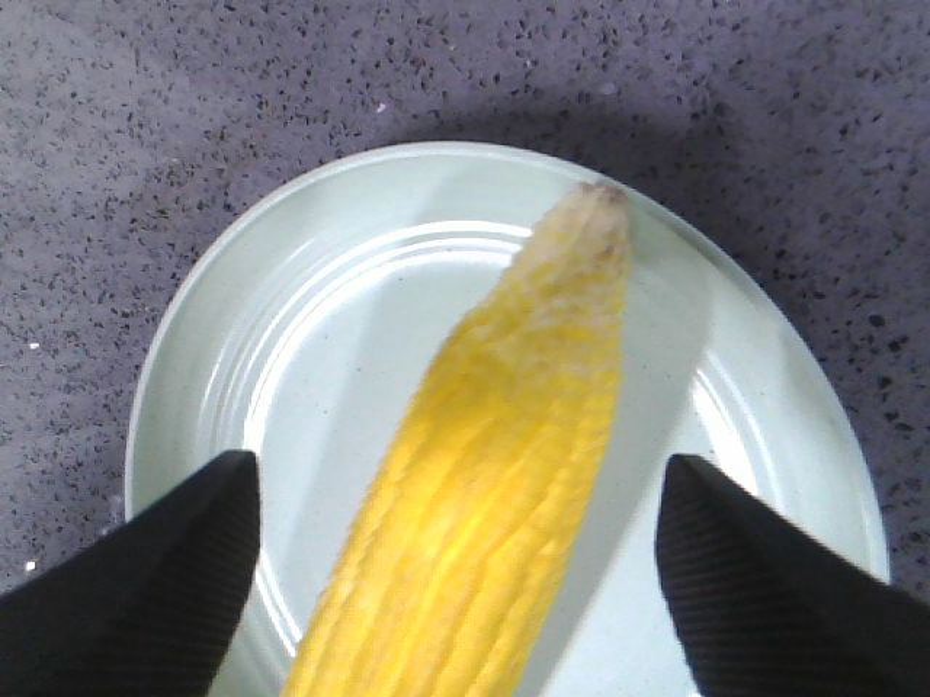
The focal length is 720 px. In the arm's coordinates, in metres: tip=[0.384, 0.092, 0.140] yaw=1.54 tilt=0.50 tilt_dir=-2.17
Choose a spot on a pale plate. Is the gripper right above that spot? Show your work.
Pale plate: pixel (305, 327)
Spot straight below the gripper: (485, 494)
Offset right in the image: about -0.080 m
Offset up in the image: about 0.020 m
Image right, in the arm's axes = (cos(yaw), sin(yaw)) = (cos(1.54), sin(1.54)) = (0.031, 1.000)
Image up, in the arm's axes = (-sin(yaw), cos(yaw)) = (-1.000, 0.031)
Move = offset right * image right + offset up * image up = -0.080 * (0.031, 1.000) + 0.020 * (-1.000, 0.031) = (-0.022, -0.079) m
Target = tip + move = (0.384, 0.092) + (-0.022, -0.079) = (0.362, 0.013) m
Length of the move = sqrt((-0.022)^2 + (-0.079)^2) = 0.082 m
Lined up (within 0.02 m)? 0.082 >= 0.02, so no
